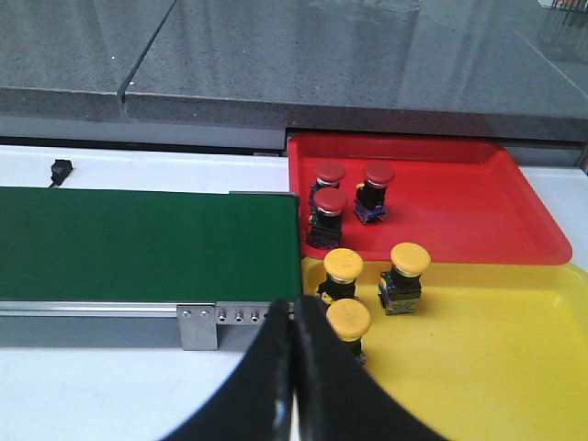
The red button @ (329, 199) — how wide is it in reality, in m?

Approximately 0.036 metres.

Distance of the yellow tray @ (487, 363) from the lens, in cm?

Approximately 43.9 centimetres.

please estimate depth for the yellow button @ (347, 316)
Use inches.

Approximately 15.0 inches.

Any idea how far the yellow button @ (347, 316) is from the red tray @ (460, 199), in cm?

Approximately 32.2 centimetres.

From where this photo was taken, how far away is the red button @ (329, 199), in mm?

Approximately 494 millimetres.

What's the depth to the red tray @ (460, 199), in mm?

Approximately 624 millimetres.

